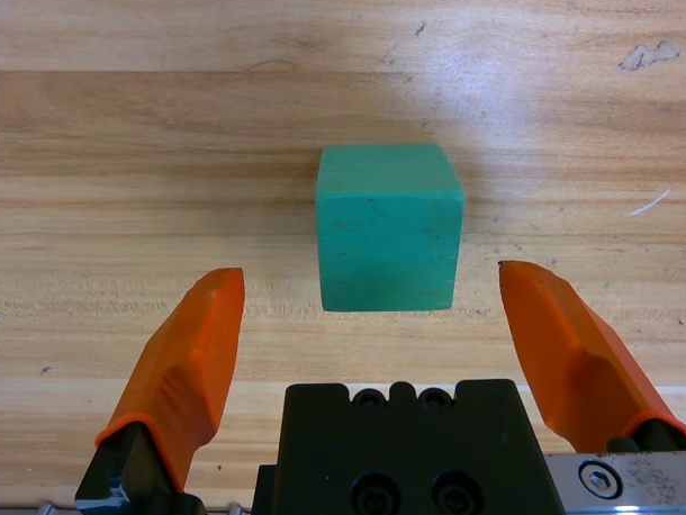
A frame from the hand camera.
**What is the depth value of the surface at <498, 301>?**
0.185 m.

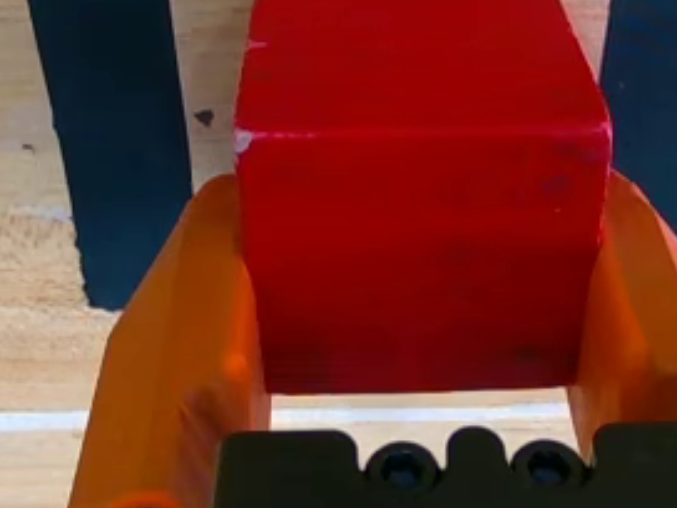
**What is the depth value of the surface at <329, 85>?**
0.108 m.

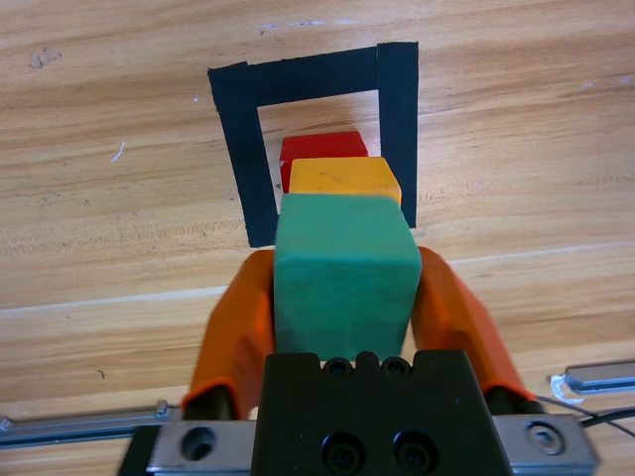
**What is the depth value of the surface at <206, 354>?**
0.095 m.

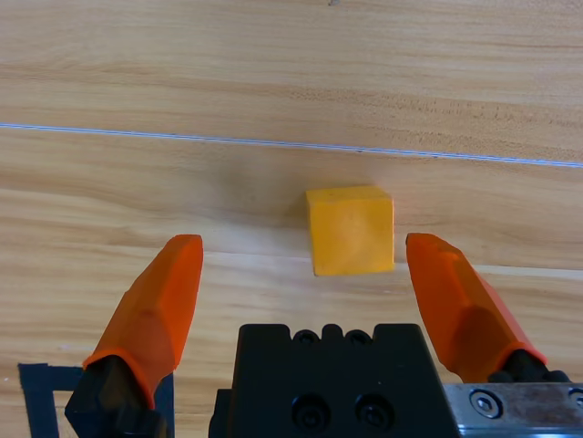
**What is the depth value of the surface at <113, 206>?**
0.207 m.

